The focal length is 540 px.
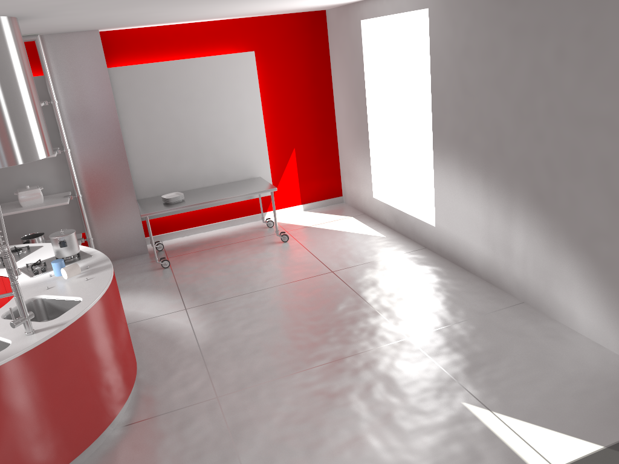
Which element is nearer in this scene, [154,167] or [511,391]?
[511,391]

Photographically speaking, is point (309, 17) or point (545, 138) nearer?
point (545, 138)

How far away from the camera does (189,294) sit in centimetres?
534

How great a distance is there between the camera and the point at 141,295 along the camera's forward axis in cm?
545

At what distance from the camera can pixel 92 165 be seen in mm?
6113

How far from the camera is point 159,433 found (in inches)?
134

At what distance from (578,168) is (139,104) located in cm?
467

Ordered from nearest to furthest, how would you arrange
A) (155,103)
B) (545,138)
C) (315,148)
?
(545,138)
(155,103)
(315,148)

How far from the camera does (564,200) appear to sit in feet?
12.5

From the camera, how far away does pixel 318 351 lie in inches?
161

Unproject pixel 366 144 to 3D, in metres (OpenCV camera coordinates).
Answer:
(0.70, -1.09, 6.66)

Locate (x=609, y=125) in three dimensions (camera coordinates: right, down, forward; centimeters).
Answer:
(187, -66, 333)

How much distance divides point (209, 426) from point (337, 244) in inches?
124

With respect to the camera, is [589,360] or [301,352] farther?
[301,352]

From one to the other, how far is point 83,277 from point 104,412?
92cm

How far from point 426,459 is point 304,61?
5.40m

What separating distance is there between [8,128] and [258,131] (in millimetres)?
3486

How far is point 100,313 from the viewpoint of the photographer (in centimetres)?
334

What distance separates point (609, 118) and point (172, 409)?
11.1 feet

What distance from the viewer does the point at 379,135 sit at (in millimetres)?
6582

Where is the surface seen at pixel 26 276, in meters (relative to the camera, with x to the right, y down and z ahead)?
(-2.01, 0.32, 3.81)

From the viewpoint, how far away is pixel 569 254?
3.88m

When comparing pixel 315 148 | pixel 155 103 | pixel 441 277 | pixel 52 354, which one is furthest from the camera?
pixel 315 148
